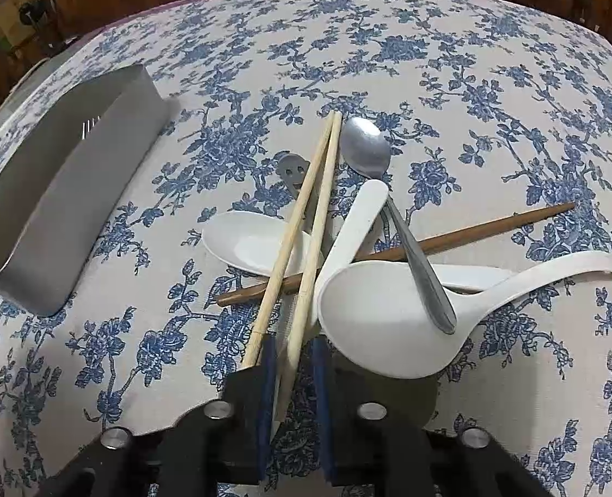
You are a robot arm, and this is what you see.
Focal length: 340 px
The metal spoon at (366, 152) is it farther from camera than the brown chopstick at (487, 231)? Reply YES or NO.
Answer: YES
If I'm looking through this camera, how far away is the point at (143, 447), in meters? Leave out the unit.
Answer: 0.063
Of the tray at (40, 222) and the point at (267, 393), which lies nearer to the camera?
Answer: point at (267, 393)
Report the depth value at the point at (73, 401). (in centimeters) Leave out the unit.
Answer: 13.9
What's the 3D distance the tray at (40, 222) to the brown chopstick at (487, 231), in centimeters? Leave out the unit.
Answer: 24.6
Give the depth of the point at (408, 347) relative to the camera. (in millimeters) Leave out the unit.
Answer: 118
